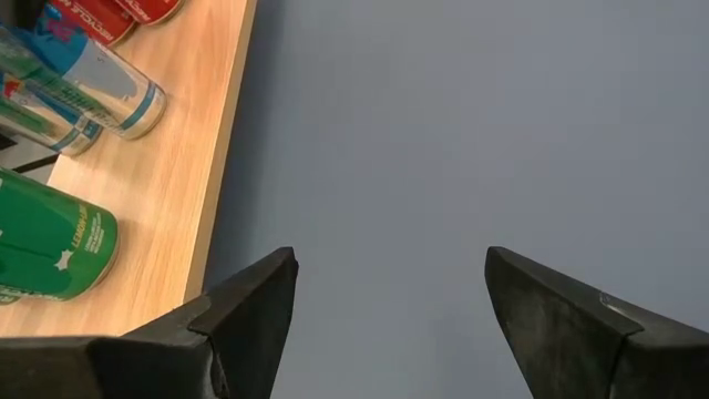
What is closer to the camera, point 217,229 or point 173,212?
point 173,212

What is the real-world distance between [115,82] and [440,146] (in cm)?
24.7

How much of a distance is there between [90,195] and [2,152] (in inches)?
110.05

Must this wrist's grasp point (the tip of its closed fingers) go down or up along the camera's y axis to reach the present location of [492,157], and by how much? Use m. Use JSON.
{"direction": "up", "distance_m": 0.046}

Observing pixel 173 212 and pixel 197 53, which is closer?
pixel 173 212

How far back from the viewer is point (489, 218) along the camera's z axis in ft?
0.65

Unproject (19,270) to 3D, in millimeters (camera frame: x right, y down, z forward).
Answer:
(-191, 38, 201)

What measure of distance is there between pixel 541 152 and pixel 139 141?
0.989ft

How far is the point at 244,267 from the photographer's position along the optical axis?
0.25 metres

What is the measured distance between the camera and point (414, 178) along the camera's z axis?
0.23 m

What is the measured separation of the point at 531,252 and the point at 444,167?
71mm

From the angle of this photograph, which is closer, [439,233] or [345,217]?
[439,233]

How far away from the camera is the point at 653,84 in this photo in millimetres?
197

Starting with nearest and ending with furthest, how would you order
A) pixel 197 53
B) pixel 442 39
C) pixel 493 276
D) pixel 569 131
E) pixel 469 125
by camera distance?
pixel 493 276
pixel 569 131
pixel 469 125
pixel 442 39
pixel 197 53

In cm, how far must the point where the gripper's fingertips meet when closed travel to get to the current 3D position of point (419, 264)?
9.7

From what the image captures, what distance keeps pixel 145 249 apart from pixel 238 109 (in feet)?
0.53

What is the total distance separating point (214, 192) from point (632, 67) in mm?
273

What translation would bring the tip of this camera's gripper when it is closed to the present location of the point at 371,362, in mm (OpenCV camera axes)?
(-3, 64, 78)

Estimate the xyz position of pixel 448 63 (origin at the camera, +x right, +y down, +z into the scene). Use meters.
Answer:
(0.066, -0.102, 0.260)

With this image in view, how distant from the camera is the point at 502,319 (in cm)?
9.6

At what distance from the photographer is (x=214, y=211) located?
0.815ft

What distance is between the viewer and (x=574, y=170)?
0.19m

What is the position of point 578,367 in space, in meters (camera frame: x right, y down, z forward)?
(0.042, 0.031, 0.068)

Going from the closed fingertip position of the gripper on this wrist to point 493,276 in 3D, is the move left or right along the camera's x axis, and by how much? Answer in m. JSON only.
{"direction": "right", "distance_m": 0.028}

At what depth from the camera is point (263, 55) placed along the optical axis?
35.5 cm

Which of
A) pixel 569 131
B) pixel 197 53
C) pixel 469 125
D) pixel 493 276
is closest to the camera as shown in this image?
pixel 493 276

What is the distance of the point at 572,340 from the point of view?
6.9cm
